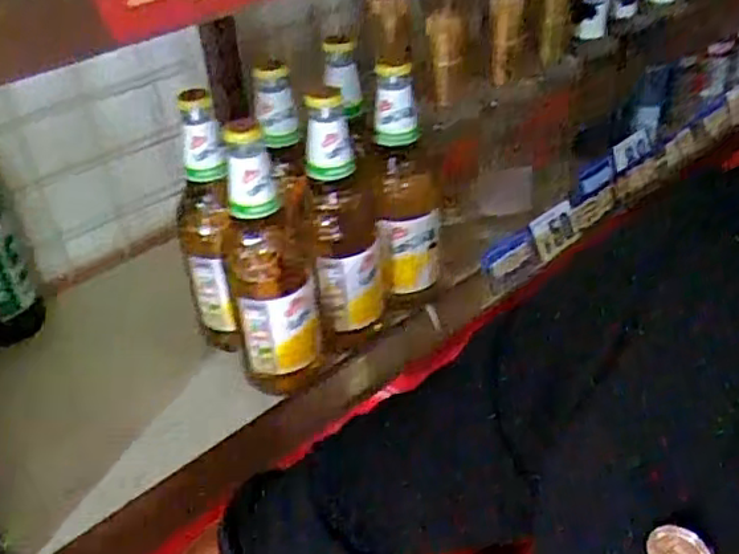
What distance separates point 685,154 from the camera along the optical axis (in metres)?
0.933

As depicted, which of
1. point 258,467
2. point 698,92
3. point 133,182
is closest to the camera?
point 258,467

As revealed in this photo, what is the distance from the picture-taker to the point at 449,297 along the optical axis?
722mm

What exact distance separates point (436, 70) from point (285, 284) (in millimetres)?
212

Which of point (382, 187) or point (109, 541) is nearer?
point (109, 541)

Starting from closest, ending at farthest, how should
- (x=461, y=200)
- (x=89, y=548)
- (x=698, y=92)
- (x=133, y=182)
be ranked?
1. (x=89, y=548)
2. (x=461, y=200)
3. (x=133, y=182)
4. (x=698, y=92)

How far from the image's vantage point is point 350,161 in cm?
58.5

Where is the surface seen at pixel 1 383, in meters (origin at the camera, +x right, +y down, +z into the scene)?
(-0.349, 0.101, 0.718)

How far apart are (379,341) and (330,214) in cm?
14.0

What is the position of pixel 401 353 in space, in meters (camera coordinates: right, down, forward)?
(0.030, 0.070, 0.692)

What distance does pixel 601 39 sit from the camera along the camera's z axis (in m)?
0.750

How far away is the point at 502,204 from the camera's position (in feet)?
2.534

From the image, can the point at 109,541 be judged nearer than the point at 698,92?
Yes

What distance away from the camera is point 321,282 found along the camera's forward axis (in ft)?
2.022

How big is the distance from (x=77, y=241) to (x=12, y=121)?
0.158 metres

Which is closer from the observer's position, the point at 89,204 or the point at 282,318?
the point at 282,318

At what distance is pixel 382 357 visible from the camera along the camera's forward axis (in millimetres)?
683

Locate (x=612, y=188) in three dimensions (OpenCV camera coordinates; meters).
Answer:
(0.273, -0.099, 0.848)

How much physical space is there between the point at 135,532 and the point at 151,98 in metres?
0.411

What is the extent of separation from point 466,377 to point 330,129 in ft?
0.946

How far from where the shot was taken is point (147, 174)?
2.643 ft

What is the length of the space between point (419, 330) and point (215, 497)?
238 mm

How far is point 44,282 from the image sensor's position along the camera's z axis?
2.327 ft
